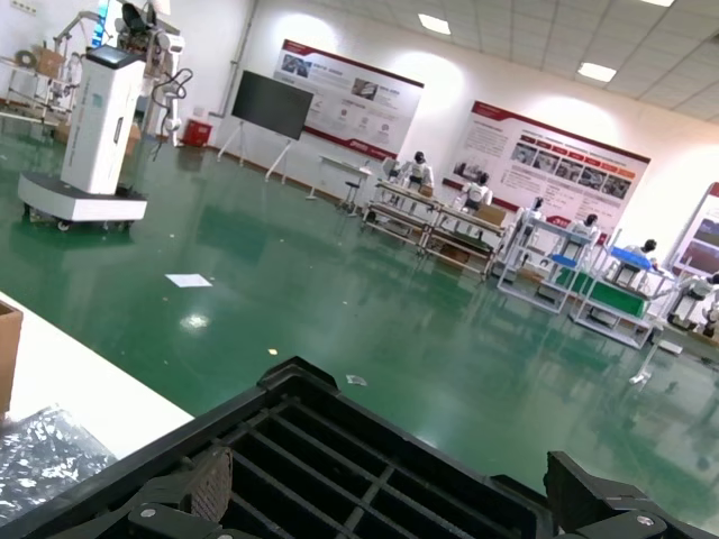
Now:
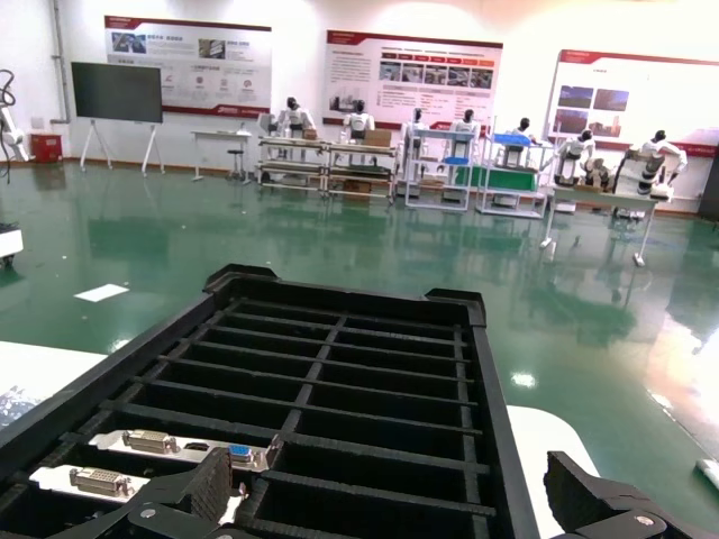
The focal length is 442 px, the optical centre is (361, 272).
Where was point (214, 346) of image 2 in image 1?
[242, 462]
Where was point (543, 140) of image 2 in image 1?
[665, 269]
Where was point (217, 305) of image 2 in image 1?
[266, 402]
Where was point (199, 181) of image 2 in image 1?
[311, 200]
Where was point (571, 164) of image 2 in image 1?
[690, 303]
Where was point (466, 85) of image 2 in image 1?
[598, 189]
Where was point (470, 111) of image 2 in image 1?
[593, 216]
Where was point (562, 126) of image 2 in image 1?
[692, 260]
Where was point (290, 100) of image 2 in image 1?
[418, 154]
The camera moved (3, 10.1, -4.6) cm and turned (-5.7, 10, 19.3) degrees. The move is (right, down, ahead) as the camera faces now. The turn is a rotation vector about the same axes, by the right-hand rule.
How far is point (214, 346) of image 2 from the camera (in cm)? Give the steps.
In image 1: (242, 462)
Lens distortion: small
Without the rotation = (242, 462) rotated by (5.7, -10, -19.3) degrees = (228, 462)
Shift in y = 462 − 346 = 116 px
Pixels from centre = 462 − 272 = 190 px
Depth = (focal length × move down − pixels from centre × move ahead) / shift = (442 × 10.1 − 190 × (-4.6)) / 116 = (4464.2 − (-874)) / 116 = 5338.2 / 116 = 46.0 cm
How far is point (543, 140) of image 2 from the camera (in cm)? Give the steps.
In image 1: (665, 269)
Lens distortion: small
Without the rotation = (665, 269) rotated by (5.7, -10, -19.3) degrees = (544, 147)
Shift in y = 147 − 140 = 7 px, too small to triangulate
Depth ≈ 592.7 cm
